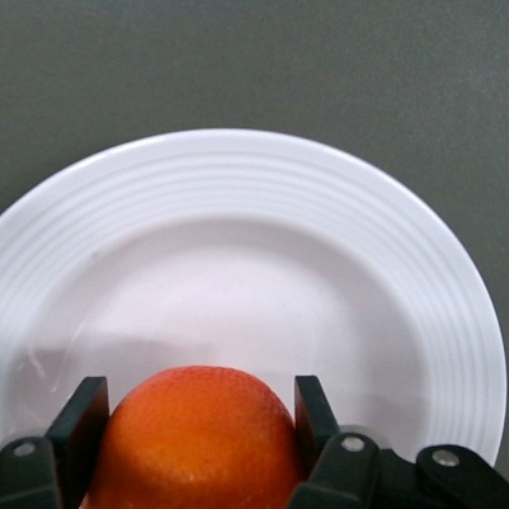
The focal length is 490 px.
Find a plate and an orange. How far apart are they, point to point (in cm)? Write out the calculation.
Plate: at (204, 241), depth ~ 19.0 cm
Orange: at (192, 451), depth ~ 12.3 cm
Gap in the image plane ~ 5.1 cm
Depth gap = 19.0 - 12.3 = 6.7 cm
Total distance = sqrt(gap in the image plane**2 + depth gap**2) = sqrt(5.1**2 + 6.7**2) = 8.4 cm
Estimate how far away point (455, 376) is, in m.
0.194
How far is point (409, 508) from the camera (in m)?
0.101
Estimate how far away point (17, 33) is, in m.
0.184
